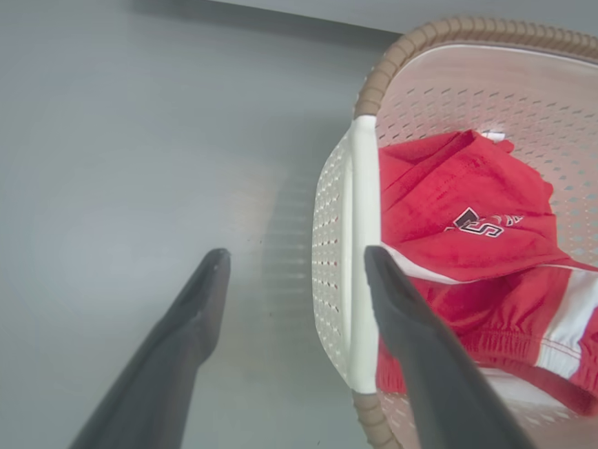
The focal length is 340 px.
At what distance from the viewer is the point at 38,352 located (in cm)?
25.3

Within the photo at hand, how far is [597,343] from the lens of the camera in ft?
0.673

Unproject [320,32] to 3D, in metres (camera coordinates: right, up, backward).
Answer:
(0.020, 0.186, -0.327)

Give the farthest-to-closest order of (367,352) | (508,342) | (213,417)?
1. (213,417)
2. (508,342)
3. (367,352)

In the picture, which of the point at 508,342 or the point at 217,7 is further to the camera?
the point at 217,7

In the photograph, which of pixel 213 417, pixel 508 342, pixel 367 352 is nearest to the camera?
pixel 367 352

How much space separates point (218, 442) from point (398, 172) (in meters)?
0.270

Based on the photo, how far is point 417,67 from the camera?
18.7cm

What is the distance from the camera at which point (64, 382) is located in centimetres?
25.5

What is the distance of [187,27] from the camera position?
30.0 cm

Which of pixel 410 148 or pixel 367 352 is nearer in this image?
pixel 367 352

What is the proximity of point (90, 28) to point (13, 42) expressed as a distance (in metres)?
0.061

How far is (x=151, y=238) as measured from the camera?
27.8cm

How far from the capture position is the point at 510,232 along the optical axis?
0.242 metres

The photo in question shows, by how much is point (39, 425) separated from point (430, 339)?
0.319 meters

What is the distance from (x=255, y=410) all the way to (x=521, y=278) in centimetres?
23.3

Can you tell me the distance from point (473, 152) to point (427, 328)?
0.715ft

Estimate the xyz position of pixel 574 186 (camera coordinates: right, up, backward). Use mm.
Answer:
(254, 35, -301)

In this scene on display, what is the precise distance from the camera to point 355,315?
130mm

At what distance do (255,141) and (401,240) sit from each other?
0.153 m

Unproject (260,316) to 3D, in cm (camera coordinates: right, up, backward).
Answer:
(-3.3, -8.1, -29.2)

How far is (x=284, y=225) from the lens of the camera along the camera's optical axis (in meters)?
0.303

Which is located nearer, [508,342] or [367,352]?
[367,352]
